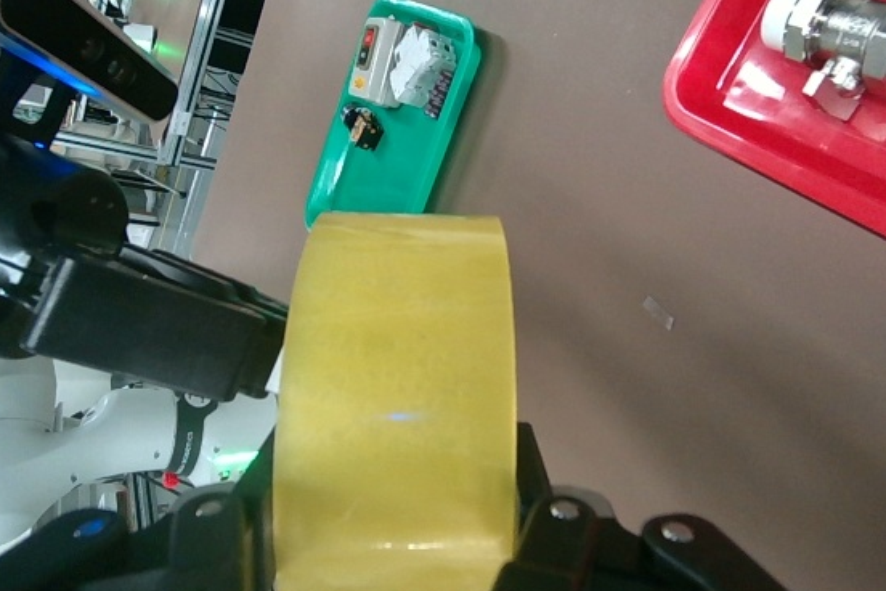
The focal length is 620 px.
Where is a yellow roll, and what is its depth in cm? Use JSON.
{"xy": [397, 424], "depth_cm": 11.8}
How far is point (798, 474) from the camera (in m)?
0.35
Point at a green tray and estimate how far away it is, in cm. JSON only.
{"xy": [392, 179], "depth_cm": 76.4}
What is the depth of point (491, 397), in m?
0.12
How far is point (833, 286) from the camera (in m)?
0.35
